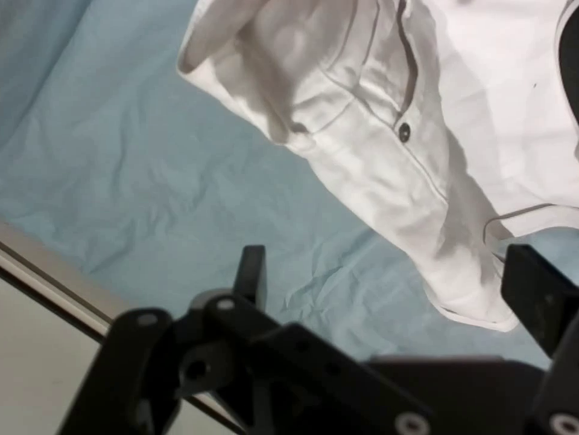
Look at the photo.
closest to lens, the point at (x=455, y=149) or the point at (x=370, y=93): point at (x=370, y=93)
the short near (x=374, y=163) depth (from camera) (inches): 8.6
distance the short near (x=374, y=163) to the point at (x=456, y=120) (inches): 6.3
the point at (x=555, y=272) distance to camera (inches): 5.2
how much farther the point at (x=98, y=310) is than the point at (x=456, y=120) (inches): 38.9
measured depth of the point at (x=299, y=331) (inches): 3.8
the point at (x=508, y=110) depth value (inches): 12.8
